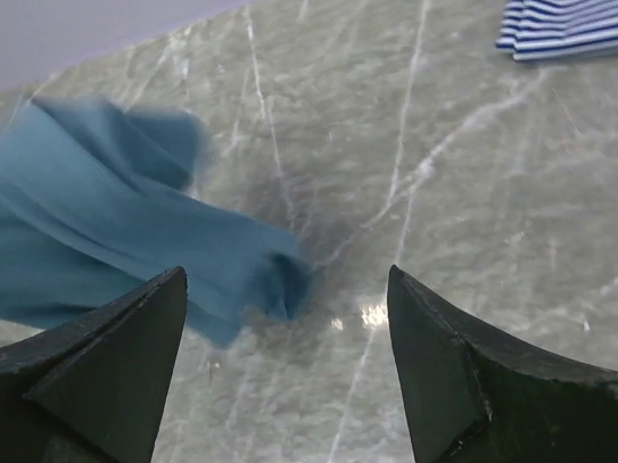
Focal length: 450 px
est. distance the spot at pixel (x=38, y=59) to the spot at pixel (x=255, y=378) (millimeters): 605
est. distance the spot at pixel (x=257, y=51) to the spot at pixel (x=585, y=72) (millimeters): 351
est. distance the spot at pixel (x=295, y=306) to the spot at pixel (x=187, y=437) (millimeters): 173
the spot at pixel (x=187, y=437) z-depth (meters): 0.445
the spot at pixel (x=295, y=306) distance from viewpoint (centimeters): 43.1
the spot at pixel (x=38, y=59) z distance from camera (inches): 26.7
